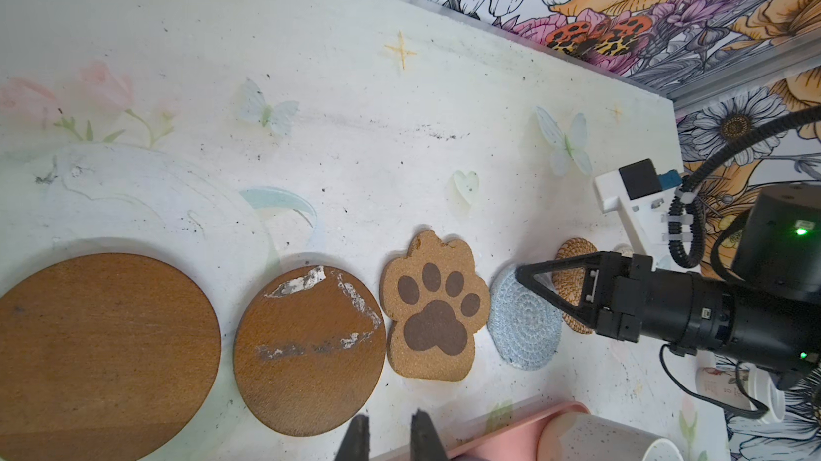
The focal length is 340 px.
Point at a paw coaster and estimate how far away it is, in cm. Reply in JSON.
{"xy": [435, 295], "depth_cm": 30.1}
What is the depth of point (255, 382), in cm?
21.8
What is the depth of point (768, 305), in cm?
25.4
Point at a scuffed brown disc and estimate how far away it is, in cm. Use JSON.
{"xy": [90, 357], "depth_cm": 18.3}
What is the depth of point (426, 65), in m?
0.336
